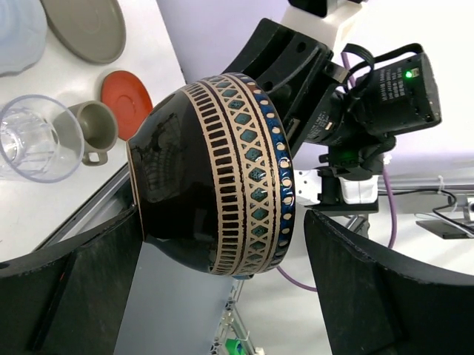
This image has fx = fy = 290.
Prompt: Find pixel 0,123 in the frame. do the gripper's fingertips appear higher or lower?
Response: lower

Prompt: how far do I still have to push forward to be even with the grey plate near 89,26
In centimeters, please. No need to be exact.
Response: roughly 36 cm

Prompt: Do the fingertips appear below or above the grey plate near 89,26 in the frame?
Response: below

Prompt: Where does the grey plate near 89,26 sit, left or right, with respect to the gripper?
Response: left

